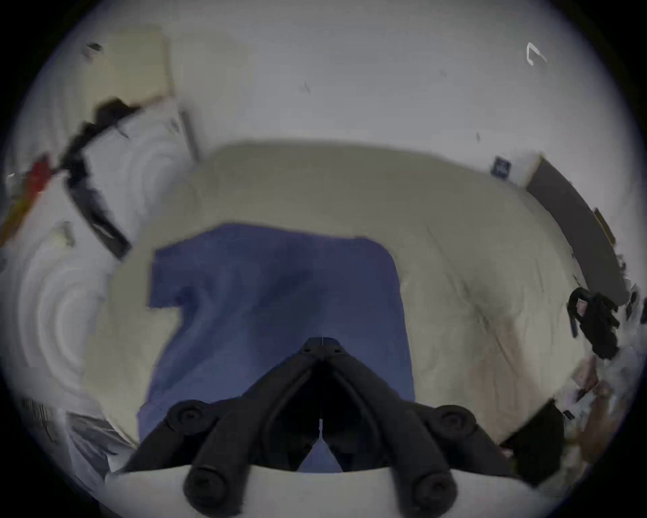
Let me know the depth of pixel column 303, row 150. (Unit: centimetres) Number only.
67.0
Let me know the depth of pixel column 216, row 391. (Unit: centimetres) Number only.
20.8
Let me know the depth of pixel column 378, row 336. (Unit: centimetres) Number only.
27.4
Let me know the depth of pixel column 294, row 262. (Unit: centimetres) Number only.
34.3
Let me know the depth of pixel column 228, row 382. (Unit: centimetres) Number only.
21.9
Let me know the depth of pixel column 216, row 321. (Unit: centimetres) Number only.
27.1
